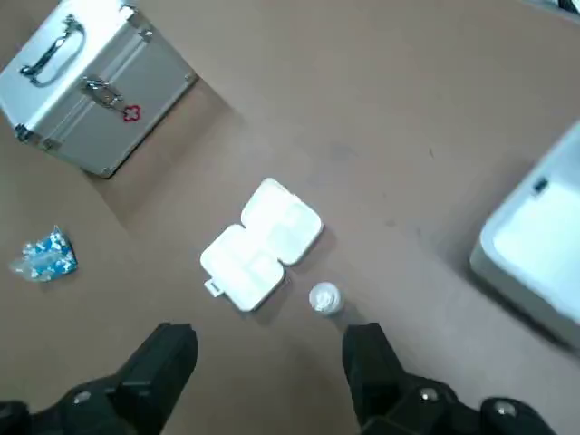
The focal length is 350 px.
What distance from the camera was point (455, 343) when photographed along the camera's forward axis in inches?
14.65

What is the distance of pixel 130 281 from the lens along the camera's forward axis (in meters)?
0.545

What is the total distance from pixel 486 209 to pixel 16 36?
1.130m

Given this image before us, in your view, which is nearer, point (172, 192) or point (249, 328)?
point (249, 328)

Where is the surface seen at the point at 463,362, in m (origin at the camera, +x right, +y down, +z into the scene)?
(0.179, 0.148, 0.365)

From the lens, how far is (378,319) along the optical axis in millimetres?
406

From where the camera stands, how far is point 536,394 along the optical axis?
1.107 feet

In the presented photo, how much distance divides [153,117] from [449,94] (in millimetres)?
465

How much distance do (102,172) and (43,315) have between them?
0.860ft

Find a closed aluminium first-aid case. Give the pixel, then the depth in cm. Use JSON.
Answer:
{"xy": [90, 86], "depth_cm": 49.2}

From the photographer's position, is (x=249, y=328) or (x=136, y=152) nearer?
(x=249, y=328)

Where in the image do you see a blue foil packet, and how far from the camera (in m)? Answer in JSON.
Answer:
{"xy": [44, 256], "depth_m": 0.578}

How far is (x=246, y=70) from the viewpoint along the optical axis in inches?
22.89

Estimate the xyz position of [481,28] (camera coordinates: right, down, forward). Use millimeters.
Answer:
(250, -255, 459)

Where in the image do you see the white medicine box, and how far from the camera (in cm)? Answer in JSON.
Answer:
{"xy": [261, 246], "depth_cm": 46.8}

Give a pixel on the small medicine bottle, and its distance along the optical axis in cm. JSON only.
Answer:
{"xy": [325, 296], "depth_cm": 38.4}

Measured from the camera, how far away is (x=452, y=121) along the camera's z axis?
43.9 centimetres

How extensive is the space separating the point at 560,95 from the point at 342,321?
1.201 ft

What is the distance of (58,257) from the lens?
580mm

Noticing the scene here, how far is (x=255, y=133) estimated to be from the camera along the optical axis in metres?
0.540
